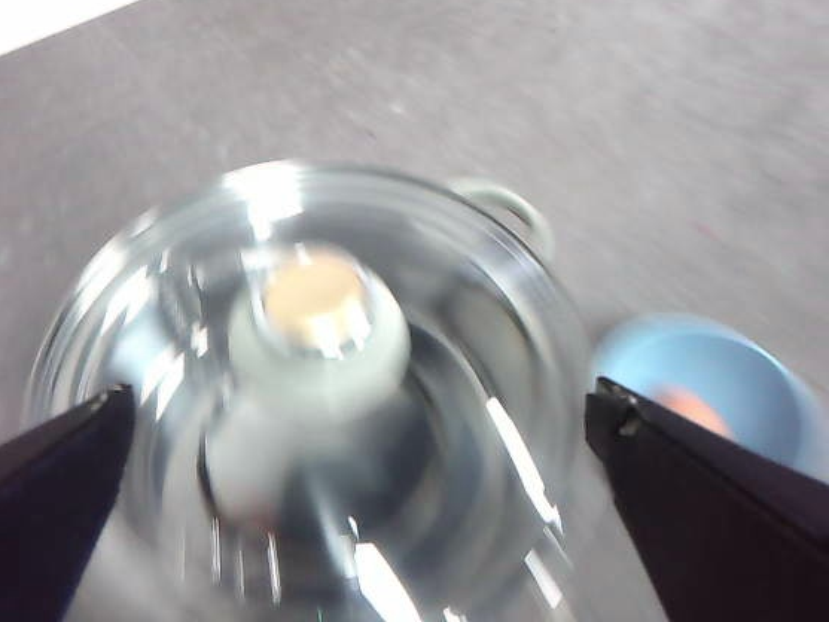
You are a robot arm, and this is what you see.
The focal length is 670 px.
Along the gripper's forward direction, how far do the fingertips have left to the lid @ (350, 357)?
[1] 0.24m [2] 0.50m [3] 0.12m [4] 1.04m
3
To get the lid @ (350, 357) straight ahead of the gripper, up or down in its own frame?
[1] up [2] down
2
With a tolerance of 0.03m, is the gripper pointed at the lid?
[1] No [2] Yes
1
